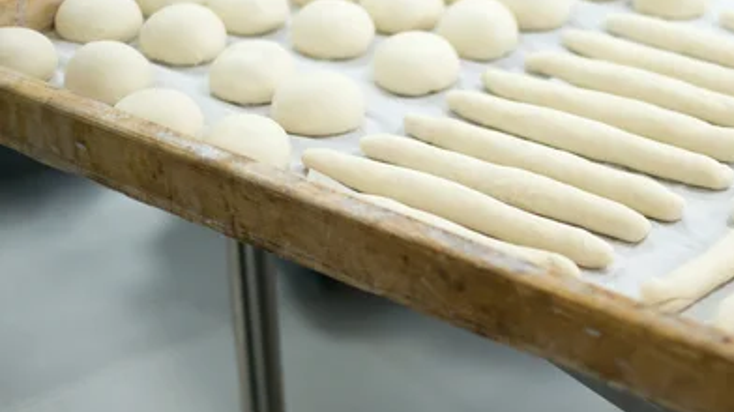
(1) Please work out how wide the baguette dough located at (459, 205) is. Answer in metres.
Solution: 0.03
(2) How long is it, the baguette dough located at (459, 205)? Answer in metres.
Solution: 0.27
(3) How big is the round dough ball located at (319, 103) along its longest side? Answer in metres.
Solution: 0.08
